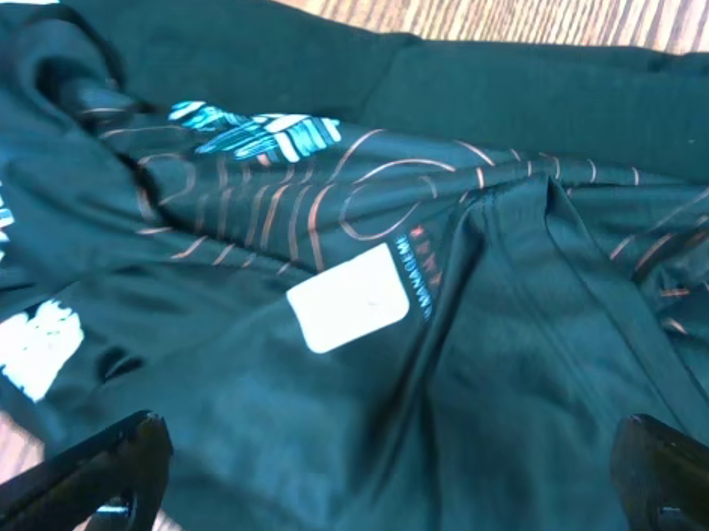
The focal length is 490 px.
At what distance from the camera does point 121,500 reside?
8.4cm

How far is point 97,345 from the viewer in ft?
0.662

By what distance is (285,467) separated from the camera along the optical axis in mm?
171

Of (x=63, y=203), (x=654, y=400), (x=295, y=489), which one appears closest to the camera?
(x=654, y=400)

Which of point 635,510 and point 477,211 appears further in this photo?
point 477,211

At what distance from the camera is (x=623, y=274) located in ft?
0.498

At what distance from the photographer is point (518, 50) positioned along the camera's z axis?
168 millimetres

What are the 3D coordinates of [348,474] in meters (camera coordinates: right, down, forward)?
(-0.002, 0.071, 0.166)

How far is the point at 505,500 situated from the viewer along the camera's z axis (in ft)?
0.521

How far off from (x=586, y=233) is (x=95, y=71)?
203 mm

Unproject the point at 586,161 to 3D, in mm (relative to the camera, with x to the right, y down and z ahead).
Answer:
(75, -34, 153)

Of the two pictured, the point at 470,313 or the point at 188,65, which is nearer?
the point at 470,313

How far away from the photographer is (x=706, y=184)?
5.71 inches

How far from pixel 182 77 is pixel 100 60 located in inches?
1.49

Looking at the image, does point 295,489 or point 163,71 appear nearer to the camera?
point 295,489

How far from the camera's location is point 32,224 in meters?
0.195

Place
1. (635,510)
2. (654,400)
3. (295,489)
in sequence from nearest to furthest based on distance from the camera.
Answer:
(635,510) < (654,400) < (295,489)

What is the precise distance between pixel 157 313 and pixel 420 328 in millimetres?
98

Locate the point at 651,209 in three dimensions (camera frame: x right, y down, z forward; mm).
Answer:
(94, -18, 148)

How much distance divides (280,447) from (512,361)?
3.35 inches

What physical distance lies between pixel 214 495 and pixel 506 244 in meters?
0.140

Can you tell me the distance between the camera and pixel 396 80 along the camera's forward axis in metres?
0.170

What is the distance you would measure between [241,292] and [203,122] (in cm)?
6.7
